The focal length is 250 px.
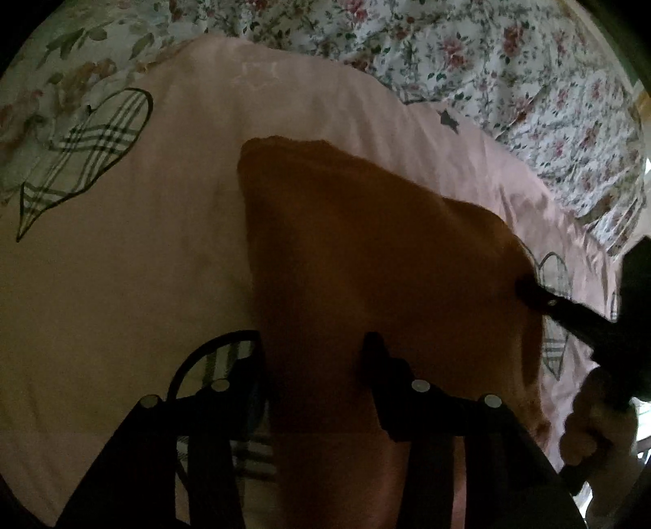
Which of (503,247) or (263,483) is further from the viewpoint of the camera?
(503,247)

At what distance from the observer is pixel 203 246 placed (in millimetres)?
150

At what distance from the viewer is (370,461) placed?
0.346 feet

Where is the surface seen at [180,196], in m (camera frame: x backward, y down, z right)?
(-0.155, -0.056, -0.101)

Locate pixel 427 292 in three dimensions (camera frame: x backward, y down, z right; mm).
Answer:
(-151, 12, 68)

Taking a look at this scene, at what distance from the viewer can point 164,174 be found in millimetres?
155

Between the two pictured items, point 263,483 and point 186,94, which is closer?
point 263,483

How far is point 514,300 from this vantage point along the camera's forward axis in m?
0.169

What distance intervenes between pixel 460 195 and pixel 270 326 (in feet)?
0.794

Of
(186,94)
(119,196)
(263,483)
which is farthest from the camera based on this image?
(186,94)

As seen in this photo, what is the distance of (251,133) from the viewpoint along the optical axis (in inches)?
7.26

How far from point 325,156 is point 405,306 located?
0.110 metres

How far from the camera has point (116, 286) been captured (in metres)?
0.123

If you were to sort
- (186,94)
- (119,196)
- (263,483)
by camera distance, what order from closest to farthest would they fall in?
(263,483)
(119,196)
(186,94)

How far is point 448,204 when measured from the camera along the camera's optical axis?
17.7 centimetres

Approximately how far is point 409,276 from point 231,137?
0.577 feet

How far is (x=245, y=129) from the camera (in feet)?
0.604

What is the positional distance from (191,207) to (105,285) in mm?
82

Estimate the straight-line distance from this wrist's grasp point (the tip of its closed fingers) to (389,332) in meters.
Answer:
0.040

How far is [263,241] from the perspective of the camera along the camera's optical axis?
0.422 feet

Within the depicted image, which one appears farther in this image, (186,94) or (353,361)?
(186,94)

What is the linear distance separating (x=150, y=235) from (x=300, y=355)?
0.127 meters

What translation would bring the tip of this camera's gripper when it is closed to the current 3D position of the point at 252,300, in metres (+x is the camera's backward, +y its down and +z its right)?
(-0.018, -0.019, -0.042)

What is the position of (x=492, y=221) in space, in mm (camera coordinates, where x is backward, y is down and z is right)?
(-178, -46, 149)

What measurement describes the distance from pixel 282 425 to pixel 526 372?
19.1cm

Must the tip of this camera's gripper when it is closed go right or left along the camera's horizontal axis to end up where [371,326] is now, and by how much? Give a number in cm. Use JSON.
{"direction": "right", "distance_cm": 2.8}

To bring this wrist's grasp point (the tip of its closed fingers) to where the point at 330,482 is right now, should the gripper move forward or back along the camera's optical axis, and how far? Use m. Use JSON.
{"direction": "back", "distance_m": 0.035}
